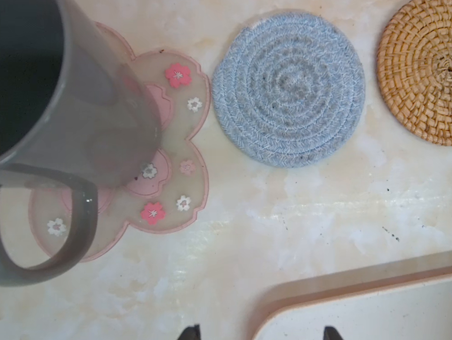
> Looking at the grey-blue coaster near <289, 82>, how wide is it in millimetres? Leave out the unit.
102
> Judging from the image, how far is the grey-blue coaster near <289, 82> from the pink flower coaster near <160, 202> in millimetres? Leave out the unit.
119
